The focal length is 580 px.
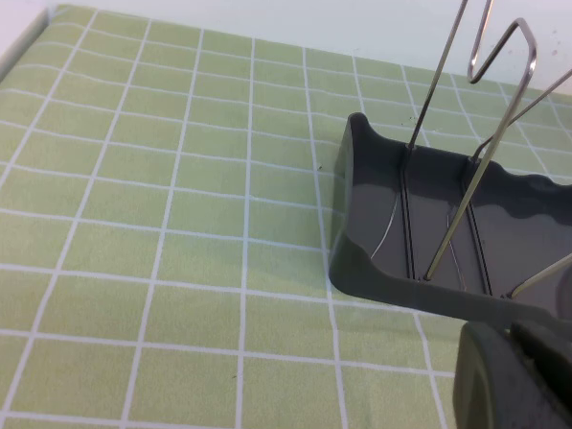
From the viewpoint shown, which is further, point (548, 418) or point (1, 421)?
point (1, 421)

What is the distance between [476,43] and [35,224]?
44.1 centimetres

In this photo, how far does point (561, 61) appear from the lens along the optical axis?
0.598 m

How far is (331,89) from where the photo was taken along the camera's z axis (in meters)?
0.528

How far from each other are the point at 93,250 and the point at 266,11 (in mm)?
330

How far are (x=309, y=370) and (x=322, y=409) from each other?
2.1 centimetres

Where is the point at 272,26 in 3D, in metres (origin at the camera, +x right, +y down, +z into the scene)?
(-0.013, -0.185, 0.571)

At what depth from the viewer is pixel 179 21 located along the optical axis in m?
0.571

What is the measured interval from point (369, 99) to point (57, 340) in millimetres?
351

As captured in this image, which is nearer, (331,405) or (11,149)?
(331,405)

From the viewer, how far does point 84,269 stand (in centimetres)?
31.7

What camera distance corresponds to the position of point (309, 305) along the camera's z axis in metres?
0.326

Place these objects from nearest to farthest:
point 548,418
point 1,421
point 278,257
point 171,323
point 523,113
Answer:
point 548,418 → point 1,421 → point 171,323 → point 278,257 → point 523,113

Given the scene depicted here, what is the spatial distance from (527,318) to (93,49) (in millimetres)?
405

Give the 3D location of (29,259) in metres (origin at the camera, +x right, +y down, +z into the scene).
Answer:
(-0.140, 0.025, 0.315)

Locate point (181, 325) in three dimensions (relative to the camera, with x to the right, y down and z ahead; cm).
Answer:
(-5.4, 5.8, 29.9)

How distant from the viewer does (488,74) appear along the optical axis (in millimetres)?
605

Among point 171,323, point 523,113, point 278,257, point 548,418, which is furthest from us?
point 523,113

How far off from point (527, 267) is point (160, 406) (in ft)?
0.859

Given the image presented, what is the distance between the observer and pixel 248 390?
10.95 inches

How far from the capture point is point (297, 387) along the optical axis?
28.5 cm

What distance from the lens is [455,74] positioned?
0.600m

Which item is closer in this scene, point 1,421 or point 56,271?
point 1,421
